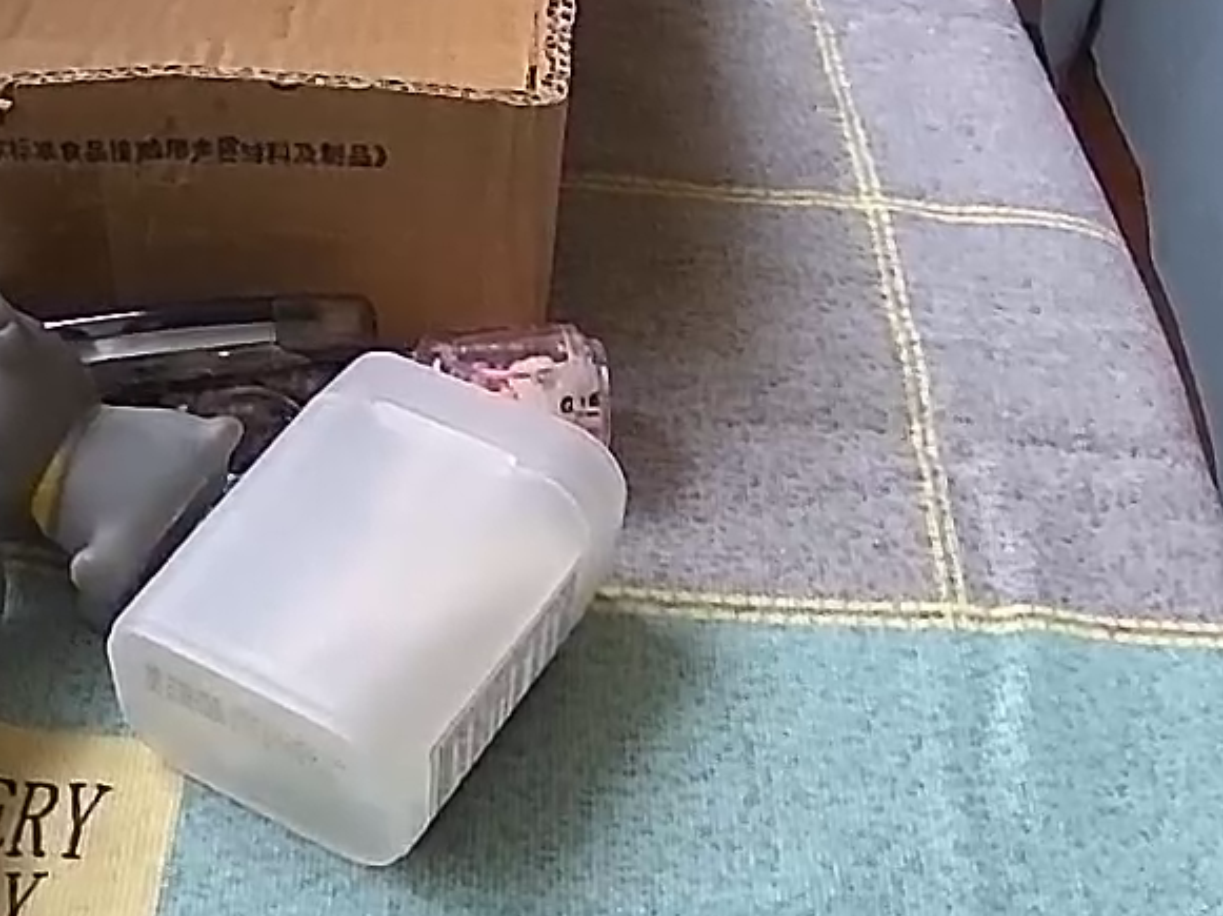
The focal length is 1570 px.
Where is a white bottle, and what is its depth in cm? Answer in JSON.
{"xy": [337, 639], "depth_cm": 26.1}
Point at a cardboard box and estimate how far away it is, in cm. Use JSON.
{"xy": [104, 22], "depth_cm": 44.7}
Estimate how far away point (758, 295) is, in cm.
38.5
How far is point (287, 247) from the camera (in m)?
0.334
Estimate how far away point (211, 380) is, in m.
0.325
